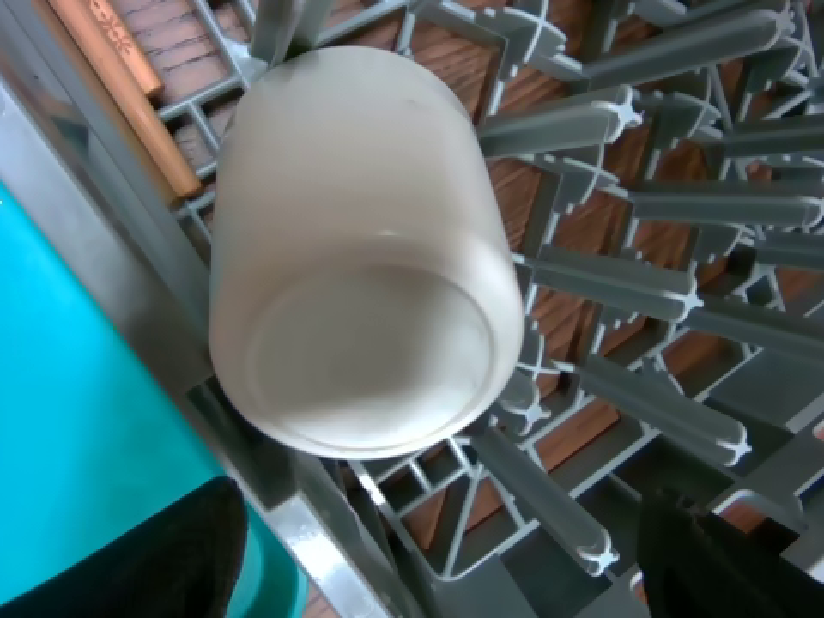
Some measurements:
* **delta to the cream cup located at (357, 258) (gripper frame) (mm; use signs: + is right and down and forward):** -13, -40, 14
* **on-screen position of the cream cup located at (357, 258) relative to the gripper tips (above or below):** above
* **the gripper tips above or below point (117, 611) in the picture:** above
